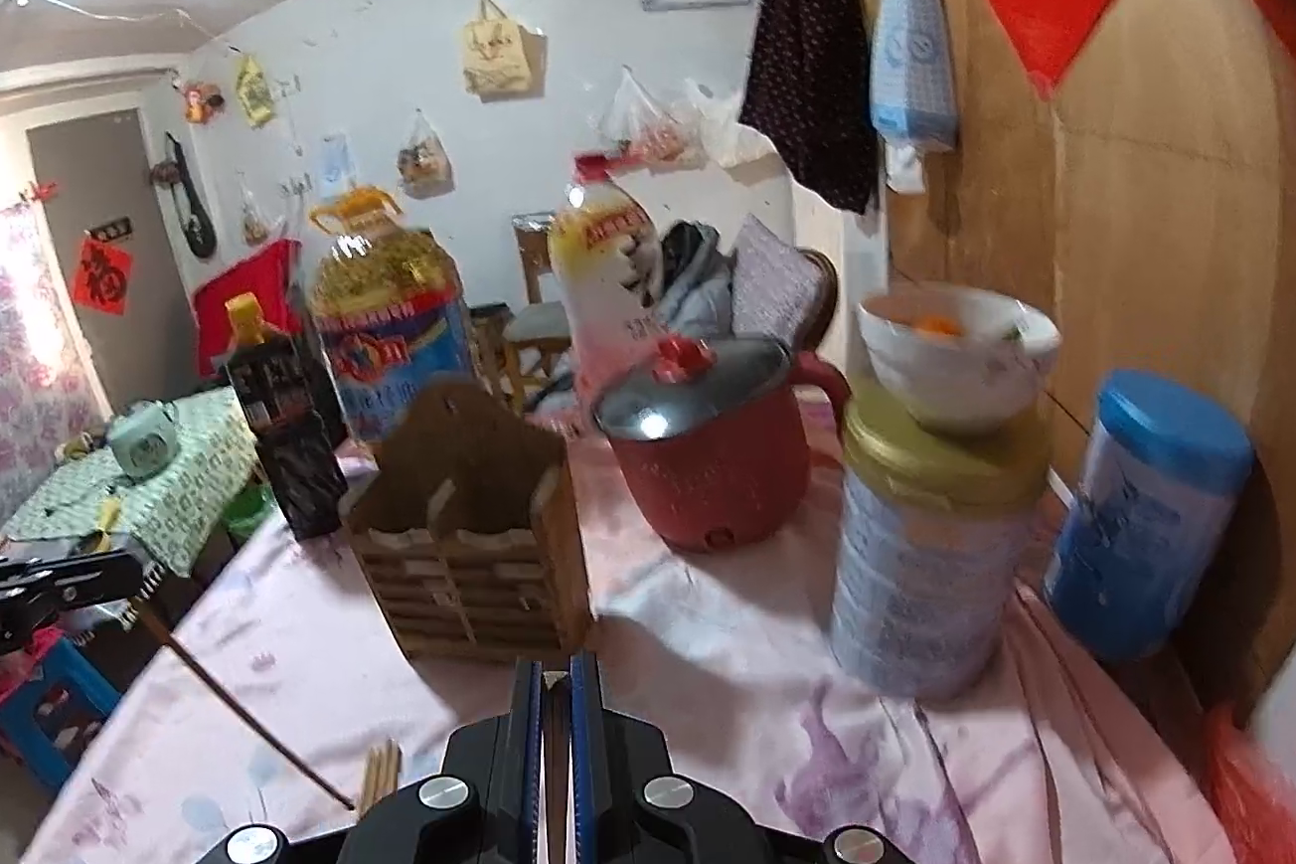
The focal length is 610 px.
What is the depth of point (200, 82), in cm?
205.8
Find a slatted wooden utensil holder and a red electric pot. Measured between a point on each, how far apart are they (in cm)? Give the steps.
Slatted wooden utensil holder: pixel (465, 525), depth ≈ 39.9 cm
Red electric pot: pixel (703, 427), depth ≈ 40.7 cm
Offset across the image ≈ 17.3 cm
Depth offset = 40.7 − 39.9 = 0.8 cm
Total distance = √(offset across the image² + depth offset²) = √(17.3² + 0.8²) = 17.3 cm
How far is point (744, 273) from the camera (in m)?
1.105
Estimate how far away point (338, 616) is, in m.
0.514
